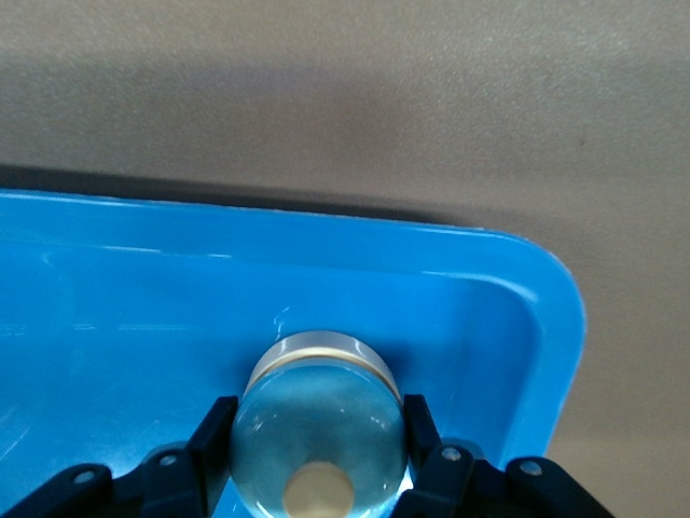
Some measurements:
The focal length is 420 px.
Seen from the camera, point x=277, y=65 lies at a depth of 12 centimeters.
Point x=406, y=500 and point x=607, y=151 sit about 12 centimeters from each other.
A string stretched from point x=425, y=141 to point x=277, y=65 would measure 5 centimeters.
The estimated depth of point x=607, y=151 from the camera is 13 centimeters.
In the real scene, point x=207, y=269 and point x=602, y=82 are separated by 14 centimeters, point to point.
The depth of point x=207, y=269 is 14 centimeters.
